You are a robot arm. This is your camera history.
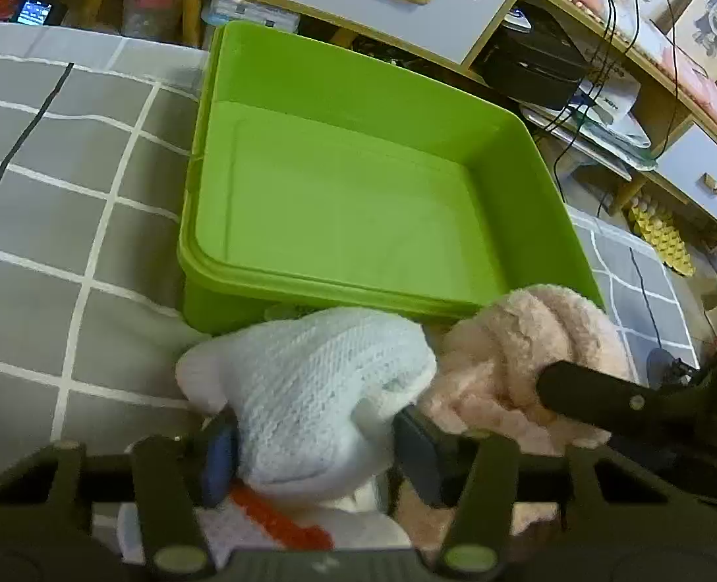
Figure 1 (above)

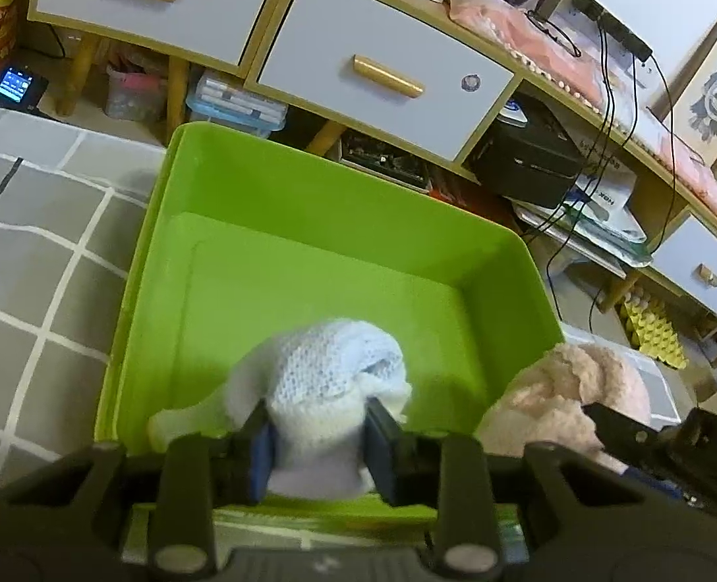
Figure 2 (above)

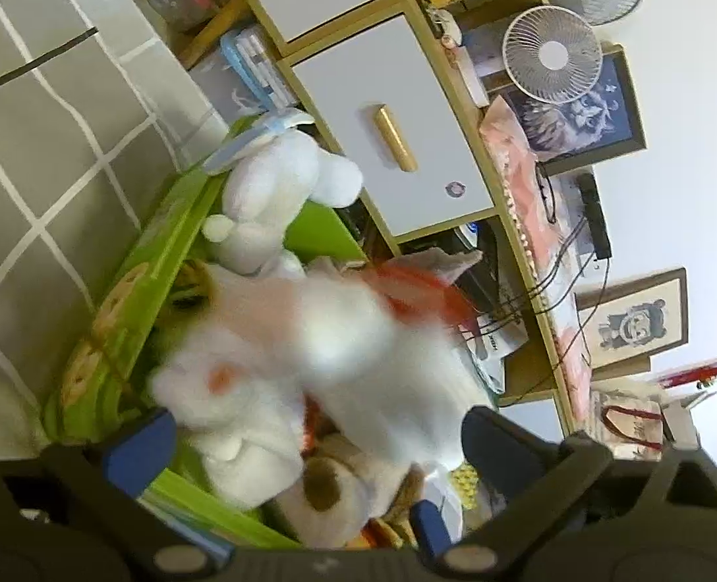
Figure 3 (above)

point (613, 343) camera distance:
131.9cm
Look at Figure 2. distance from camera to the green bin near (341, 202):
31.5cm
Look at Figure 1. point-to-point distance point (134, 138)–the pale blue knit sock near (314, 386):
22.6cm
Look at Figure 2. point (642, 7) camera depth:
83.5cm
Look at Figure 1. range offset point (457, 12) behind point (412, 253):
39.8cm
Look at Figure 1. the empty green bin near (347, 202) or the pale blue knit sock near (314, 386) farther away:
The empty green bin
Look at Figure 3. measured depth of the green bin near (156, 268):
17.6cm
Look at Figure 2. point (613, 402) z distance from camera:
19.6cm
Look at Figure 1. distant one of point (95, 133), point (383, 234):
Point (383, 234)
